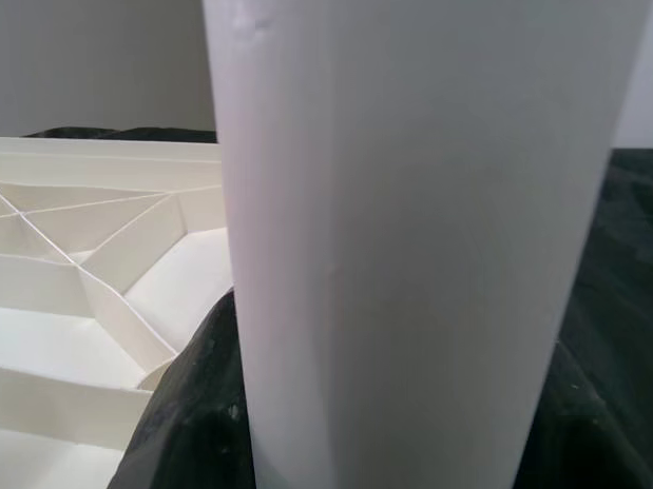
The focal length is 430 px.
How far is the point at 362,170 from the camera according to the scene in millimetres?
46

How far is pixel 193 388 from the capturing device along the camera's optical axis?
0.194 feet

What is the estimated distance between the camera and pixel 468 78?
4.2cm

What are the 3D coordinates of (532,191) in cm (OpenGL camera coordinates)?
(2.3, 0.6, -4.9)

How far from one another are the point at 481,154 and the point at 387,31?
16 mm

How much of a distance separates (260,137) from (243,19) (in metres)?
0.013

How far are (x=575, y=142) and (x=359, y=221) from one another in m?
0.026

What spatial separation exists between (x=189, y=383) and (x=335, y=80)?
45 millimetres

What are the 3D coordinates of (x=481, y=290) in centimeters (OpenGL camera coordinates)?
(1.9, -0.6, -5.2)

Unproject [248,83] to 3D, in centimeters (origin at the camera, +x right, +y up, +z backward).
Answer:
(-0.9, 1.9, -4.9)

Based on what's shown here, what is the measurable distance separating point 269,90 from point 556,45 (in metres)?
0.030

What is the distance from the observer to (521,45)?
0.138 feet

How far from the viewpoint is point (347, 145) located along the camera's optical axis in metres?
0.046

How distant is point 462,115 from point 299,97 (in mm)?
17

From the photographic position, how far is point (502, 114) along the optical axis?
0.044 meters

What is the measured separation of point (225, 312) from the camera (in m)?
0.072

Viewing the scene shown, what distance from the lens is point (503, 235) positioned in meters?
0.050

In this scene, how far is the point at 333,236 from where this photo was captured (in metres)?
0.050
